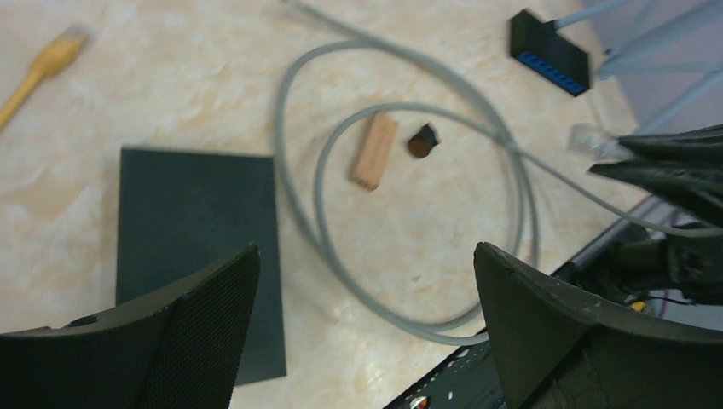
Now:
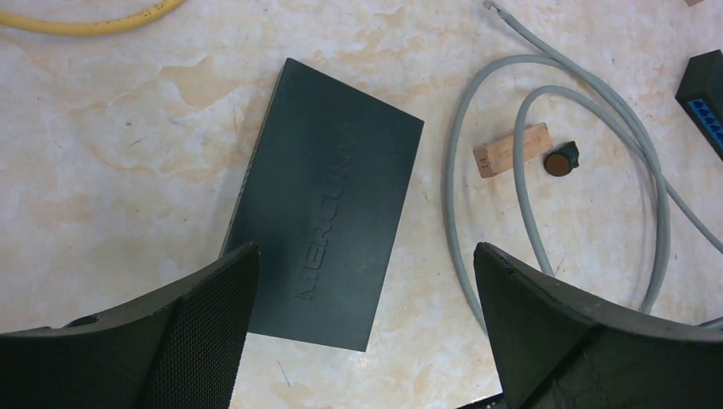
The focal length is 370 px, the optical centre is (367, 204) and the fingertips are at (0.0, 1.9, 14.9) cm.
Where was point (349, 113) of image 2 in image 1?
[198, 174]
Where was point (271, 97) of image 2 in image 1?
[119, 185]
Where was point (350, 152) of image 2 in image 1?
[211, 207]
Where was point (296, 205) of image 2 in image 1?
[173, 270]
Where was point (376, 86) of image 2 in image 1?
[224, 139]
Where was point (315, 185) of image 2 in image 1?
[185, 247]
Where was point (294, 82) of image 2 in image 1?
[134, 165]
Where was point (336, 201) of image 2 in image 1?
[211, 254]
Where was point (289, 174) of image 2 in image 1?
[156, 246]
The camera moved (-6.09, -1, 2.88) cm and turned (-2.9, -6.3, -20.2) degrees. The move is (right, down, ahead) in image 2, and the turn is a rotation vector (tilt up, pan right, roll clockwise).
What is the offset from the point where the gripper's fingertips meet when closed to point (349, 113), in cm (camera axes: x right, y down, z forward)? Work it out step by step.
Same point in image 1: (198, 174)
Lens distortion: small
With the camera's turn undone = (198, 174) rotated by (2.9, 6.3, 20.2) degrees = (266, 109)
Parallax in x = 266 - 349 = -83 px
Pixels from centre = 266 - 367 = -101 px
Depth = (focal length * move right - pixels from centre * move ahead) / parallax = (370 * (-6.09) - (-101) * 2.88) / (-83) = (-2253.3 - (-290.88)) / (-83) = -1962.42 / (-83) = 23.6 cm
Right of the camera = (x - centre x) * depth / focal length = (349 - 367) * 23.6 / 370 = -1.1 cm
Down from the camera = (y - centre y) * depth / focal length = (113 - 204) * 23.6 / 370 = -5.8 cm
Offset = (right, down, depth) - fingertips = (-1.1, -5.8, 23.6) - (0.0, 1.9, 14.9) = (-1.1, -7.7, 8.7) cm
Would closing now pinch that exact spot? no
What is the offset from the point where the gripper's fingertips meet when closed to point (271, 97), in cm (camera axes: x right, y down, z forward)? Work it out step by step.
Same point in image 1: (119, 185)
Lens distortion: small
With the camera's turn undone = (119, 185) rotated by (2.9, 6.3, 20.2) degrees = (195, 95)
Parallax in x = 195 - 271 = -76 px
Pixels from centre = 195 - 367 = -172 px
Depth = (focal length * move right - pixels from centre * move ahead) / parallax = (370 * (-6.09) - (-172) * 2.88) / (-76) = (-2253.3 - (-495.36)) / (-76) = -1757.94 / (-76) = 23.1 cm
Right of the camera = (x - centre x) * depth / focal length = (271 - 367) * 23.1 / 370 = -6.0 cm
Down from the camera = (y - centre y) * depth / focal length = (97 - 204) * 23.1 / 370 = -6.7 cm
Offset = (right, down, depth) - fingertips = (-6.0, -6.7, 23.1) - (0.0, 1.9, 14.9) = (-6.0, -8.6, 8.2) cm
Would closing now pinch that exact spot? no
